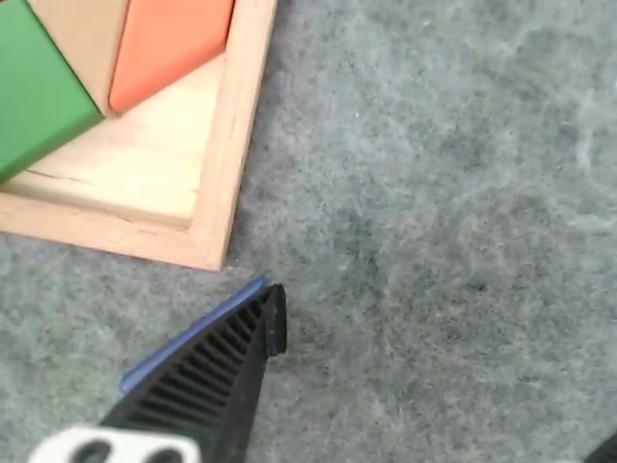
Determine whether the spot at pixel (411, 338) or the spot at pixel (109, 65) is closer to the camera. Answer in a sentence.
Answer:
The spot at pixel (109, 65) is nearer the lens.
